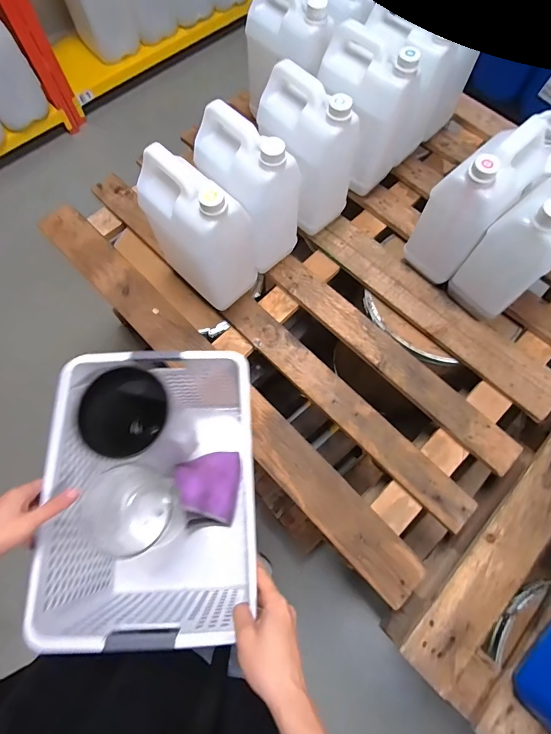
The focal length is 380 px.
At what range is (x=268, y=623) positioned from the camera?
39.4 cm

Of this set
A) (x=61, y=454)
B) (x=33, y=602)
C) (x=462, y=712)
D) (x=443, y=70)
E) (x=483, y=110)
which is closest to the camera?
(x=33, y=602)

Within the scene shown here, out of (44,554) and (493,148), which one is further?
(493,148)

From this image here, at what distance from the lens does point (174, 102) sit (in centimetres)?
206.0

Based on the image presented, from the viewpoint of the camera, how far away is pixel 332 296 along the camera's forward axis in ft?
2.798

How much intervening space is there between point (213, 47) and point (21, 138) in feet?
3.661

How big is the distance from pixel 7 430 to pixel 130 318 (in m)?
1.585

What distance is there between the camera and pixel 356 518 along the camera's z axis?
2.262 feet

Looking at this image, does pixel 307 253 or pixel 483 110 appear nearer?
pixel 307 253

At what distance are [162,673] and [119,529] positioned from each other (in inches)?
8.93

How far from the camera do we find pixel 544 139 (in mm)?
663

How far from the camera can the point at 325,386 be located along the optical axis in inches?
30.56

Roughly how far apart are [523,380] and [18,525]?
0.891m

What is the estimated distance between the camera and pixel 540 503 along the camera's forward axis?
2.299 ft

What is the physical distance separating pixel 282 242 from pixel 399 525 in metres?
0.618

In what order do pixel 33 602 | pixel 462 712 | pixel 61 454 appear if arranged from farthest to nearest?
1. pixel 462 712
2. pixel 61 454
3. pixel 33 602

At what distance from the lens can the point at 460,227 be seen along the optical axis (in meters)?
0.699

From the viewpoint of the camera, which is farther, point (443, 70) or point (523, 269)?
point (443, 70)

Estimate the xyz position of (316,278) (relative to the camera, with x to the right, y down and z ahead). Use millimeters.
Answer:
(96, -206, 874)

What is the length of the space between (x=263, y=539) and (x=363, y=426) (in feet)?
2.145

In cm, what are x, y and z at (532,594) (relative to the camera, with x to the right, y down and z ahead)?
(46.5, 41.1, 68.1)

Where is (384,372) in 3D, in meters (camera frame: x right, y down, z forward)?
(0.227, 0.011, 0.785)

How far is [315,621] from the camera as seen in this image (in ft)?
4.173
